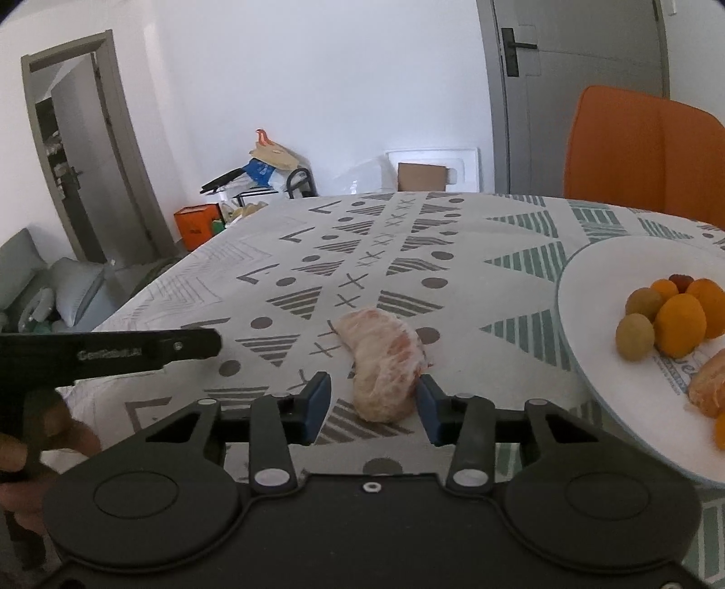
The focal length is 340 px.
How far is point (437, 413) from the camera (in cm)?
9.6
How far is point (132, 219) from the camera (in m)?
2.28
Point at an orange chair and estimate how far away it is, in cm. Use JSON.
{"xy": [643, 153], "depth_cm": 44.5}
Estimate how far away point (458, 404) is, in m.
0.10
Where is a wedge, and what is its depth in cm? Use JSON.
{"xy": [385, 369], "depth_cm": 17.1}
